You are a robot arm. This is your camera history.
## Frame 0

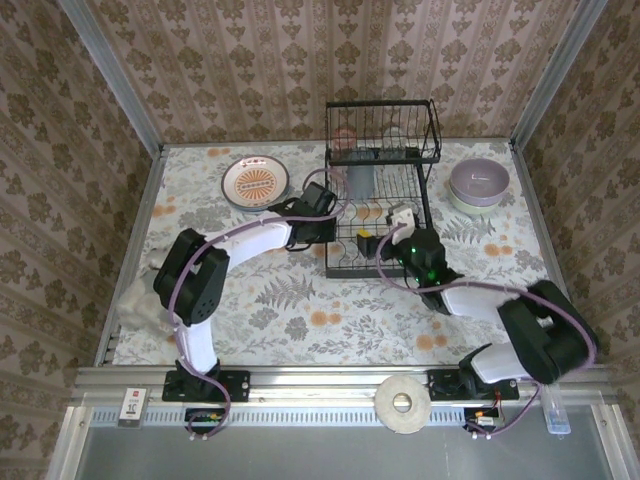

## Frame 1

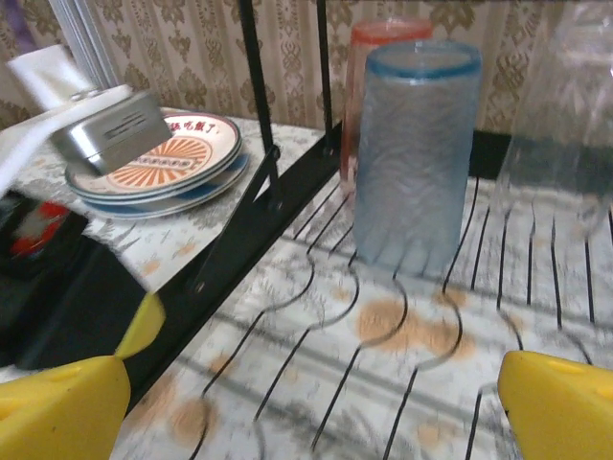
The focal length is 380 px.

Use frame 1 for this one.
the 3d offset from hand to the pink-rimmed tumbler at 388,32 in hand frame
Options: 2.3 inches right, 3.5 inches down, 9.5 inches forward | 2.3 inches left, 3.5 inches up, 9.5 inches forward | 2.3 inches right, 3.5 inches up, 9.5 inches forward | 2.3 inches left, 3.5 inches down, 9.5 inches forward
2.3 inches right, 3.5 inches up, 9.5 inches forward
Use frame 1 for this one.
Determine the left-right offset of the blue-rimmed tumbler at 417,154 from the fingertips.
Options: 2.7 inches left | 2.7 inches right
2.7 inches right
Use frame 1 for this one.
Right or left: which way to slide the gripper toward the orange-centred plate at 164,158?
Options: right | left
left
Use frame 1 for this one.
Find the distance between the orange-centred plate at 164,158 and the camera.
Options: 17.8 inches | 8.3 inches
17.8 inches
